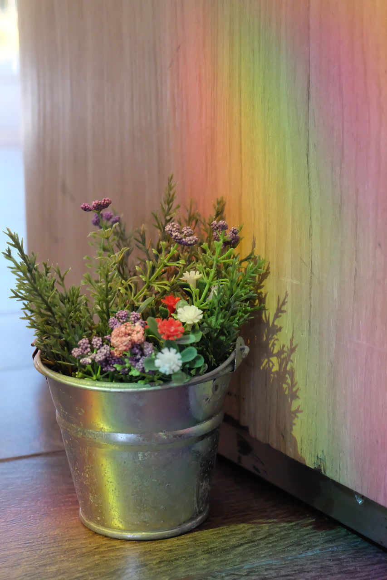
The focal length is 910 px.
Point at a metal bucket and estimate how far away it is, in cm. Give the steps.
Pixel: (142, 449)
Edges: (80, 509), (246, 346)
Size in pixels = √((246 - 80)² + (509 - 346)²) = 233 px
Real size ≈ 14.1 cm
Depth = focal length × real size / size in pixels = 910 × 14.1 / 233 = 55.1 cm
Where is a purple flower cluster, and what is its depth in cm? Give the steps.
Pixel: (97, 354)
Edges: (78, 345), (128, 369)
Size in pixels = √((128 - 78)² + (369 - 345)²) = 55 px
Real size ≈ 3.2 cm
Depth = focal length × real size / size in pixels = 910 × 3.2 / 55 = 52.9 cm
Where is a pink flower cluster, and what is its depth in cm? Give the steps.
Pixel: (126, 337)
Edges: (113, 350), (142, 326)
Size in pixels = √((142 - 113)² + (350 - 326)²) = 38 px
Real size ≈ 2.2 cm
Depth = focal length × real size / size in pixels = 910 × 2.2 / 38 = 52.7 cm
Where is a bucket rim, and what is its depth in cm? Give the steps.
Pixel: (150, 387)
Edges: (36, 369), (239, 364)
Size in pixels = √((239 - 36)² + (369 - 364)²) = 203 px
Real size ≈ 12.0 cm
Depth = focal length × real size / size in pixels = 910 × 12.0 / 203 = 53.8 cm
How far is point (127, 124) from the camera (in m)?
0.729
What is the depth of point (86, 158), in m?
0.812
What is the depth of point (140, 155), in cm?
71.8
